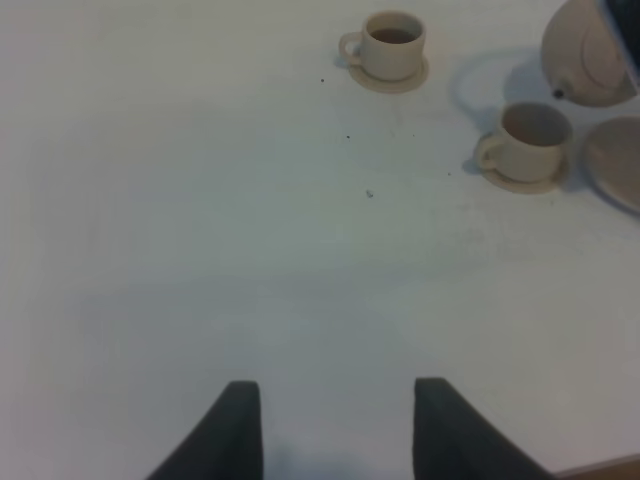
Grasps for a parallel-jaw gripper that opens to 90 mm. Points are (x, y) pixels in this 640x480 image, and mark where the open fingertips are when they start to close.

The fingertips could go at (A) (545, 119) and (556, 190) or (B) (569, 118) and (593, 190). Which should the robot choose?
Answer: A

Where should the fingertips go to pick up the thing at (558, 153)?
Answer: [[483, 129], [579, 163]]

